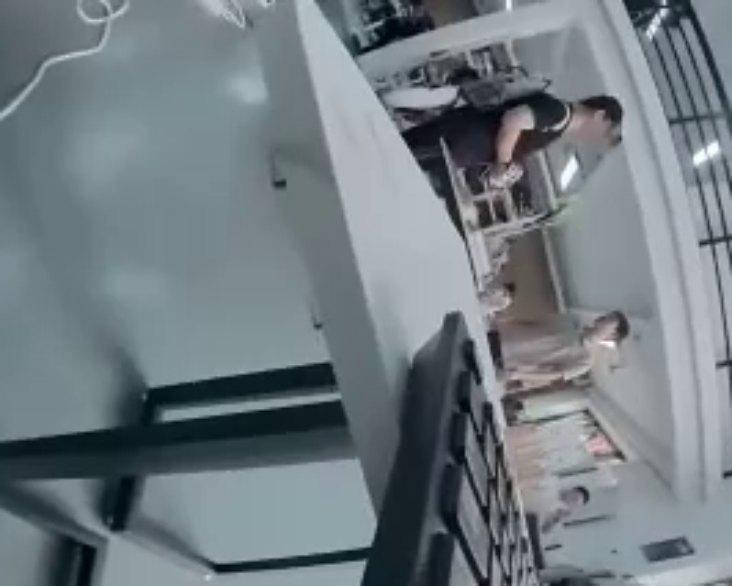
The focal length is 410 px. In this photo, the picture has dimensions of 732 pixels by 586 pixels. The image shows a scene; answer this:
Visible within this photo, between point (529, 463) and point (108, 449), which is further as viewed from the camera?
point (529, 463)

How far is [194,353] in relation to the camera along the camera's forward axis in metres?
1.08

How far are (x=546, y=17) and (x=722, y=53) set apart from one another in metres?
4.07

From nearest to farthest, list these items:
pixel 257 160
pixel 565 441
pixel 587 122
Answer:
pixel 565 441 → pixel 257 160 → pixel 587 122

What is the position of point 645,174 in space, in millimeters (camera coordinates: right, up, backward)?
(2579, 1230, -3464)

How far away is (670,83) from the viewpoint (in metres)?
3.65

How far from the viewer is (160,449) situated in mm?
334

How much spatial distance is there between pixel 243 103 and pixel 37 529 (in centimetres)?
168.6

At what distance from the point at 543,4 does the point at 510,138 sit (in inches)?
121.09

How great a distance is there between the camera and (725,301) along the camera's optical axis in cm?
336.0

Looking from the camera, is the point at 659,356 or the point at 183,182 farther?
the point at 659,356

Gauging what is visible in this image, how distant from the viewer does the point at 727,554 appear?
226.8cm

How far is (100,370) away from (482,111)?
6.483ft

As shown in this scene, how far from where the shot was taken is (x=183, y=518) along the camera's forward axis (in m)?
0.84

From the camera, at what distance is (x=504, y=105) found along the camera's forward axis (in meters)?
2.00

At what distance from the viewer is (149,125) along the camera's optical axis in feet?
3.75

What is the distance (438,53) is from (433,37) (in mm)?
179

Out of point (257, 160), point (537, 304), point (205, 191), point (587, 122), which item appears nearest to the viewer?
point (205, 191)

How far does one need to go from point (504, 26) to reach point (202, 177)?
395.5cm

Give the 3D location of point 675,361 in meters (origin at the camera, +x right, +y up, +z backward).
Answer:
(2.953, -0.548, -3.311)

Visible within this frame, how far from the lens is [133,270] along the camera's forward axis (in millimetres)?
964

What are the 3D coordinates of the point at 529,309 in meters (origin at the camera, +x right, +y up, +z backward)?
(3.211, -0.253, -7.828)
